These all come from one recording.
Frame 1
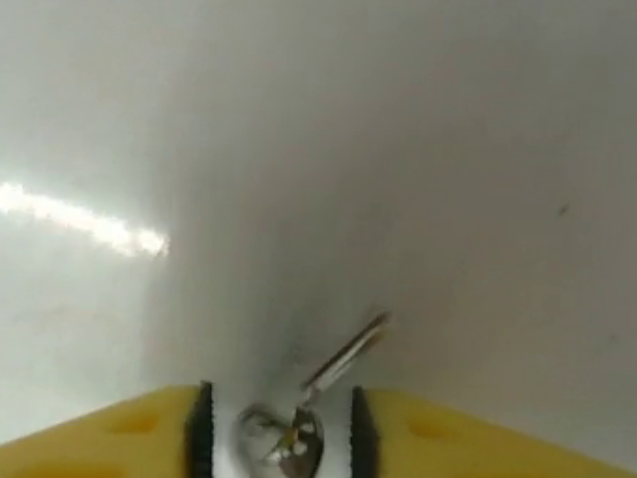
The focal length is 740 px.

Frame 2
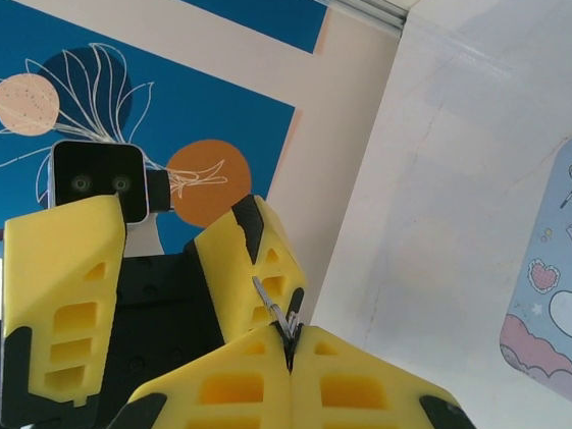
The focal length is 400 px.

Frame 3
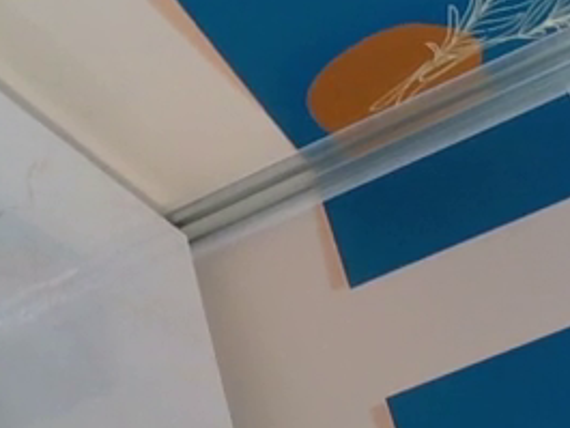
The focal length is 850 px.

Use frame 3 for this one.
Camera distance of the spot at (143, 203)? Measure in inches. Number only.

29.5

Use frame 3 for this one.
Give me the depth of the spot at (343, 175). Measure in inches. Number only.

32.6

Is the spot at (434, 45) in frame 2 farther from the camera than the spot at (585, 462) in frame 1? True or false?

true

